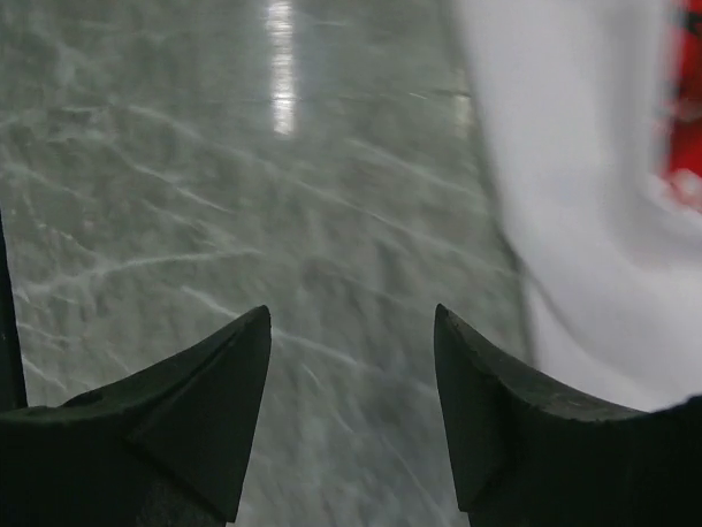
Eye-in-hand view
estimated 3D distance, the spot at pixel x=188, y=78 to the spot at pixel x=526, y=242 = 7 in.
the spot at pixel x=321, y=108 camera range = 9 in.
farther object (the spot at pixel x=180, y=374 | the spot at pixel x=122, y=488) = The spot at pixel x=180, y=374.
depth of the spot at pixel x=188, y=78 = 9 in.
